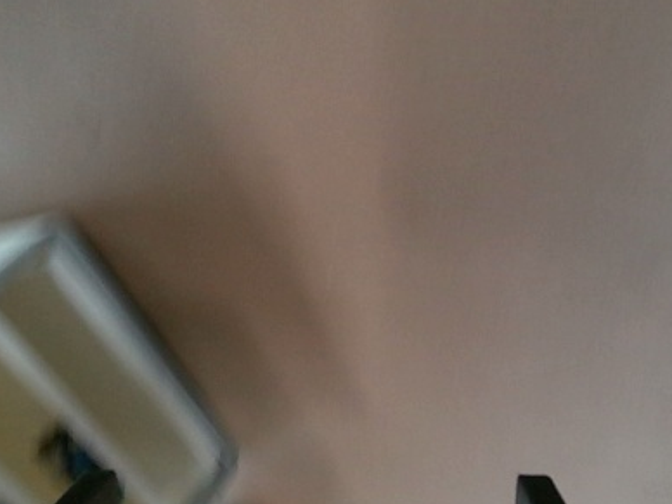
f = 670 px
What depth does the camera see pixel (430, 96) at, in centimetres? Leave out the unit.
28.9

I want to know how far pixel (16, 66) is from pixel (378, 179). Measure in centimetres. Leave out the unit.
25.3

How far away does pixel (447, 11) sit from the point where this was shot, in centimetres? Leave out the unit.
26.2

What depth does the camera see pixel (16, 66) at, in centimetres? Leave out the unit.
42.5

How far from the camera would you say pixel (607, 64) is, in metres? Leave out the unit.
0.243

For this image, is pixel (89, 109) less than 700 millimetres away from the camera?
yes

